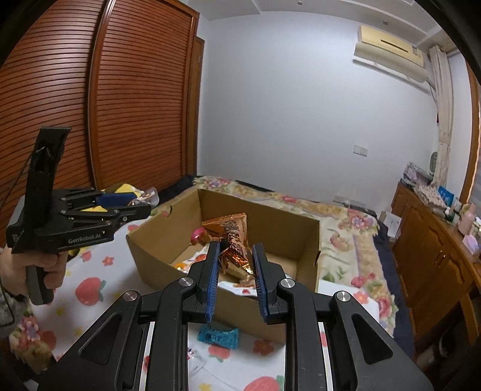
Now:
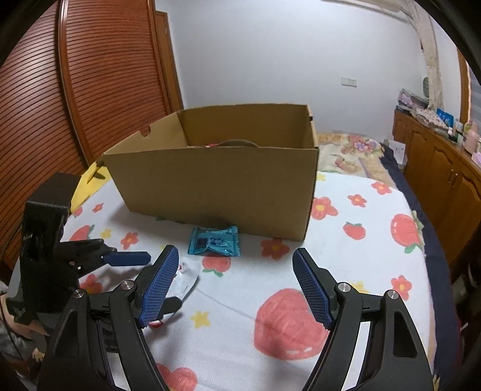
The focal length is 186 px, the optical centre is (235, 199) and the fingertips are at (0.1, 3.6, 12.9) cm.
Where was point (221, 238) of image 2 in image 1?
[225, 336]
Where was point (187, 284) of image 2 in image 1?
[197, 365]
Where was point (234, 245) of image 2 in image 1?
[234, 341]
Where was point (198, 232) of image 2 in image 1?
[207, 329]
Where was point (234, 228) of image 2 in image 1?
[236, 330]
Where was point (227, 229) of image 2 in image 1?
[231, 331]
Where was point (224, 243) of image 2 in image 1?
[227, 339]
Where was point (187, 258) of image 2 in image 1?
[197, 346]
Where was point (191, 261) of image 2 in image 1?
[200, 349]
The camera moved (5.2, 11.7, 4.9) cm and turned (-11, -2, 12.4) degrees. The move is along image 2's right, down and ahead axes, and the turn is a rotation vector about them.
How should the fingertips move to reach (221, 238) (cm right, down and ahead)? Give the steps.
Match in image 1: (225, 336)
Lens distortion: too large to triangulate
Depth ≈ 21.7 cm
Right of the camera ≈ -1.7 cm
Down from the camera ≈ 4.7 cm
From the fingertips = (right, down, depth) - fingertips = (-1.7, 4.7, 21.7) - (0.1, 3.6, 12.9) = (-1.8, 1.1, 8.8) cm
If I closed now, would that point be between the fingertips? no
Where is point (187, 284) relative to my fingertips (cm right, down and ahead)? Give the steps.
Match in image 1: (197, 365)
Lens distortion: too large to triangulate
Depth ≈ 17.9 cm
Right of the camera ≈ -5.1 cm
Down from the camera ≈ 9.1 cm
From the fingertips = (right, down, depth) - fingertips = (-5.1, 9.1, 17.9) - (0.1, 3.6, 12.9) = (-5.2, 5.5, 5.0) cm
If I closed now, would that point be between the fingertips? no
